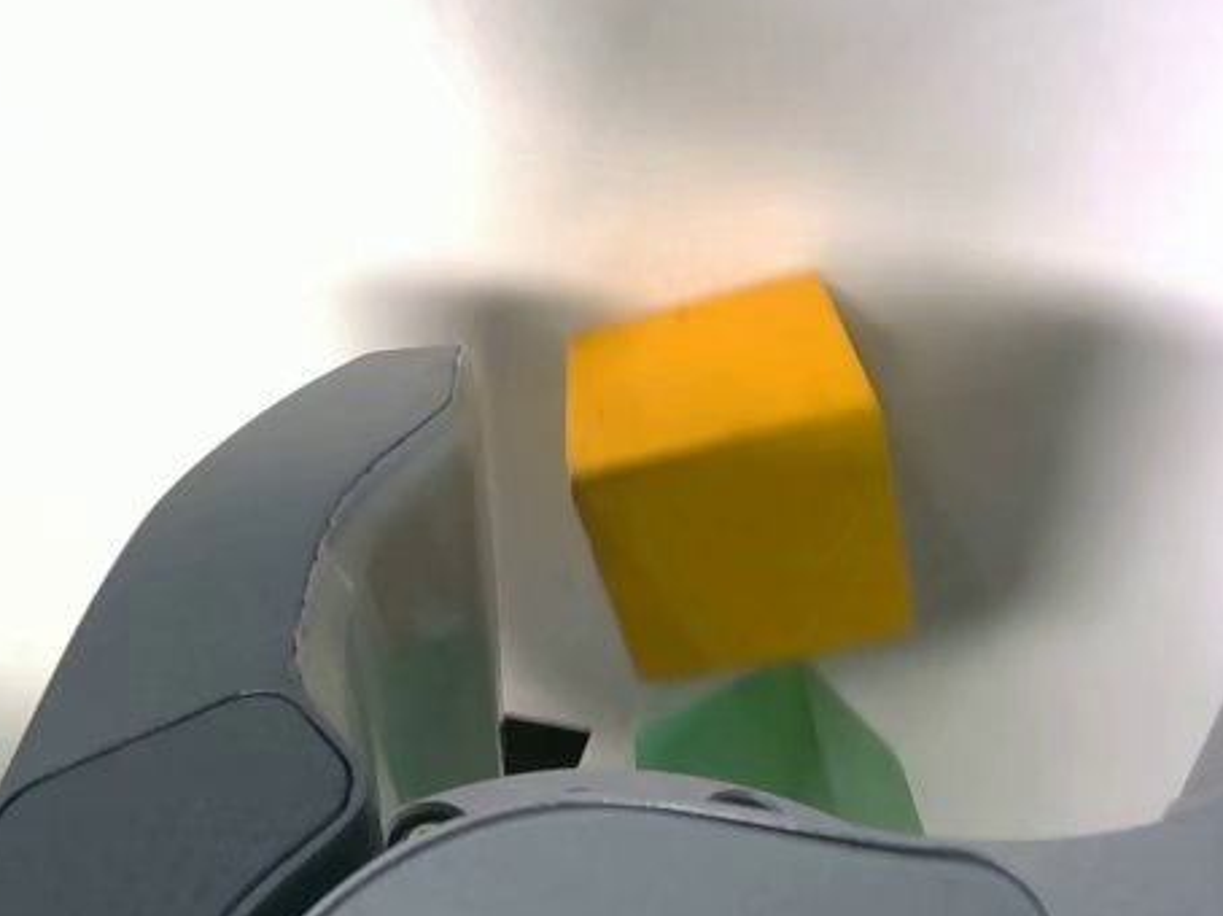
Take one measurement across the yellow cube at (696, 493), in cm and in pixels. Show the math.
Actual span ≈ 3.8 cm
Opposite edges: (583, 523), (888, 444)
Span in pixels = √((888 − 583)² + (523 − 444)²) = 315 px
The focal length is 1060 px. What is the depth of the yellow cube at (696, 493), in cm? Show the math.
Depth = focal length × actual span / span in pixels = 1060 × 3.8 / 315 = 12.8 cm
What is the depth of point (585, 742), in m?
0.222
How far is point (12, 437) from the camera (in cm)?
19.1
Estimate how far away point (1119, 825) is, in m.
0.223
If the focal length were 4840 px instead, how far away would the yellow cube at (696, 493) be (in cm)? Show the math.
Depth = focal length × actual span / span in pixels = 4840 × 3.8 / 315 = 58.4 cm
